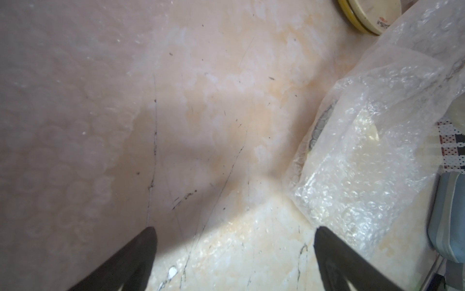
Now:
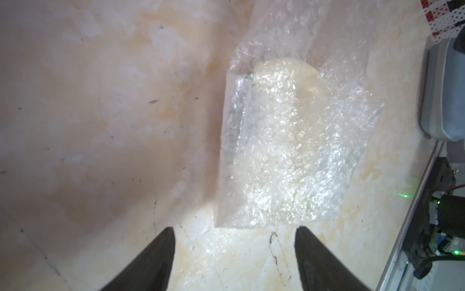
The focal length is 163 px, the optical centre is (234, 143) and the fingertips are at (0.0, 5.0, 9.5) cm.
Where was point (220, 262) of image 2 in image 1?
[260, 240]
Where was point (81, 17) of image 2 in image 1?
[258, 4]
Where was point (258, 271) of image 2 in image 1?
[282, 275]
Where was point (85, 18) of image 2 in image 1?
[260, 6]
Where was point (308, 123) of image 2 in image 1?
[370, 159]
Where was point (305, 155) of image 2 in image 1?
[362, 182]
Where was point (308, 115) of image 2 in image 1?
[372, 153]
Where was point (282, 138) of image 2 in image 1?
[349, 159]
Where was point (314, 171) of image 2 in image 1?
[366, 200]
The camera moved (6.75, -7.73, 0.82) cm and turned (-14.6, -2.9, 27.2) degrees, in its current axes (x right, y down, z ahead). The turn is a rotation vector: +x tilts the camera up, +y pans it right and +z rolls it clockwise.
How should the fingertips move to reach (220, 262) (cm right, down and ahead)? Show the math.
In image 1: (260, 240)
Lens distortion: small
Without the rotation = (260, 240) rotated by (14.6, 2.9, -27.2) degrees = (295, 171)
Shift in y = 171 - 262 = -91 px
Pixels from centre = 171 - 143 = 28 px
Depth = (focal length * move down - pixels from centre * move ahead) / shift = (163 * (-7.73) - 28 * 0.82) / (-91) = (-1259.99 - 22.96) / (-91) = -1282.95 / (-91) = 14.1 cm
Right of the camera ~ -1.2 cm
Down from the camera ~ 9.6 cm
From the fingertips = (right, down, depth) - fingertips = (-1.2, 9.6, 14.1) - (0.0, 5.0, 9.5) = (-1.2, 4.6, 4.6) cm
Between the fingers? no
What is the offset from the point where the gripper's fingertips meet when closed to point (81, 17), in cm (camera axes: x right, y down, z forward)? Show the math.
In image 1: (258, 4)
Lens distortion: small
Without the rotation = (258, 4) rotated by (14.6, 2.9, -27.2) degrees = (176, -84)
Shift in y = -84 - 17 = -101 px
Pixels from centre = -84 - 143 = -227 px
Depth = (focal length * move down - pixels from centre * move ahead) / shift = (163 * (-7.73) - (-227) * 0.82) / (-101) = (-1259.99 - (-186.14)) / (-101) = -1073.85 / (-101) = 10.6 cm
Right of the camera ~ -10.0 cm
Down from the camera ~ -7.7 cm
From the fingertips = (right, down, depth) - fingertips = (-10.0, -7.7, 10.6) - (0.0, 5.0, 9.5) = (-10.0, -12.7, 1.1) cm
Between the fingers? no
